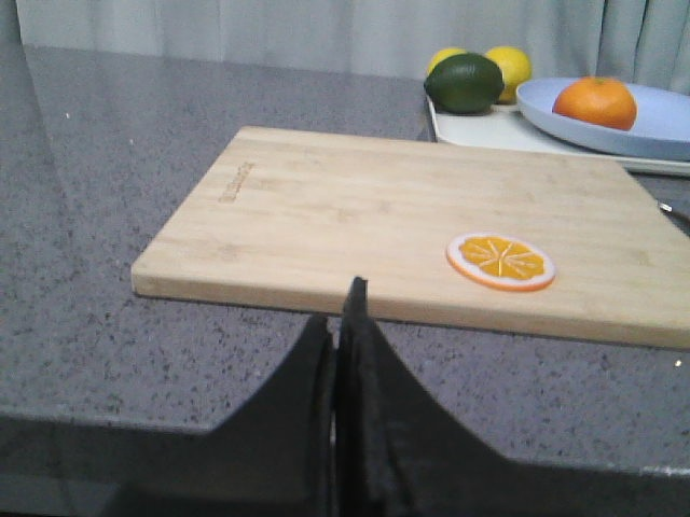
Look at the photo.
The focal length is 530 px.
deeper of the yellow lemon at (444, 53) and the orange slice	The yellow lemon.
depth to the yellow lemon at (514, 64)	62.2 centimeters.
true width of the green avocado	8.3 centimeters.
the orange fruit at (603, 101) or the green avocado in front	The orange fruit.
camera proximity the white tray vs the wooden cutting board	The wooden cutting board.
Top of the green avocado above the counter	6.0 centimeters.
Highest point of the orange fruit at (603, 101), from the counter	6.1 centimeters.
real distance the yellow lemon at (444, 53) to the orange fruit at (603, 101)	21.8 centimeters.
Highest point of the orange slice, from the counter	2.0 centimeters.
